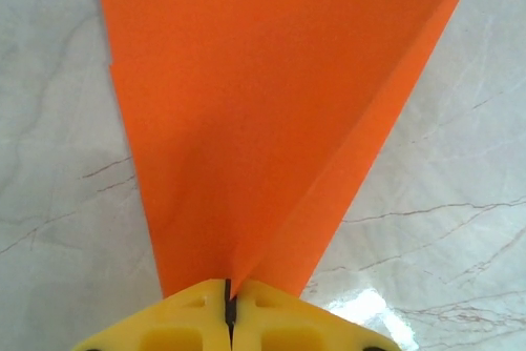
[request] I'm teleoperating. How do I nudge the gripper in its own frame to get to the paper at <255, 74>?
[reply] right: 0.6 cm / up: 4.5 cm / forward: 3.0 cm
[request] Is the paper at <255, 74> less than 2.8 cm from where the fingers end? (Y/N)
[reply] N
